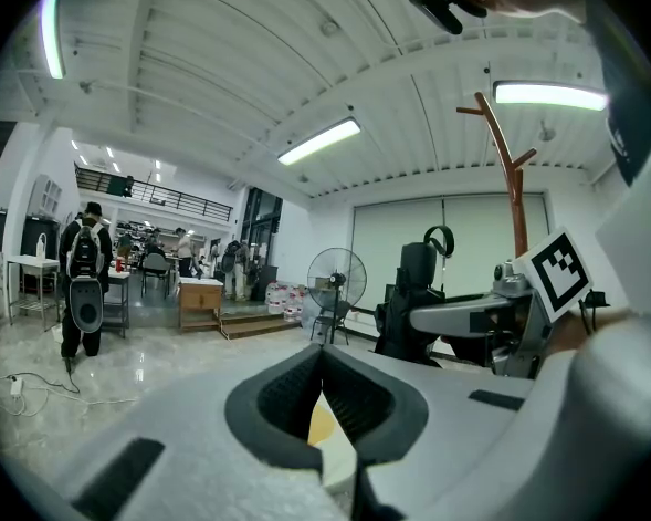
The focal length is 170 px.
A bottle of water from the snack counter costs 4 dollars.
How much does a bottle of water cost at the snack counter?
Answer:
4 dollars
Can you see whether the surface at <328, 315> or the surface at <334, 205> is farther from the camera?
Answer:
the surface at <334, 205>
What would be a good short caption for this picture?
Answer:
Gripper's view of a busy workspace
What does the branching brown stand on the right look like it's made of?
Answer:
It looks like it's made of wood.
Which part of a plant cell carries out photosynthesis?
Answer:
The chloroplast
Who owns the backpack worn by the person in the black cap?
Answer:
I can't tell from the photo who owns it.
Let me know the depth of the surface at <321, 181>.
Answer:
3.33 m
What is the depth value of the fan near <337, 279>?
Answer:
2.04 m
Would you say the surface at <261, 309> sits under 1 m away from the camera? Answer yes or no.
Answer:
no
